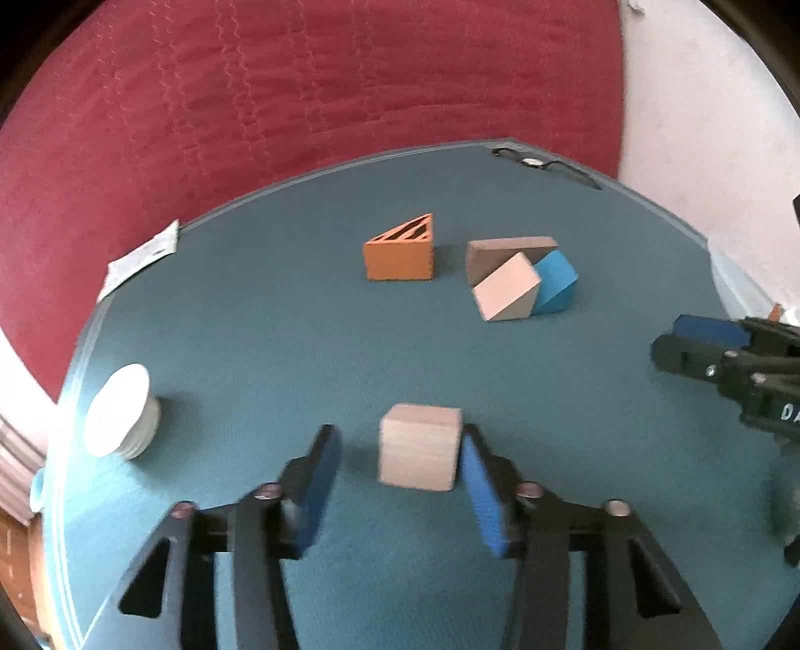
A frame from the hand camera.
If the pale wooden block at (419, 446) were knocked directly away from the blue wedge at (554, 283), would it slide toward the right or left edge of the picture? left
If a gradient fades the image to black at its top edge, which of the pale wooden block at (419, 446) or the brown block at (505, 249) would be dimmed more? the brown block
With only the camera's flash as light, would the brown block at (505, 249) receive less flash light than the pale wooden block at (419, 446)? yes
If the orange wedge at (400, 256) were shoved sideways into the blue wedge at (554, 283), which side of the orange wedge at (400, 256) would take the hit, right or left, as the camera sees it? right
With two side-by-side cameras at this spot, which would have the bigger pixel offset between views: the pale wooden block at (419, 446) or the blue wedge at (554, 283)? the pale wooden block
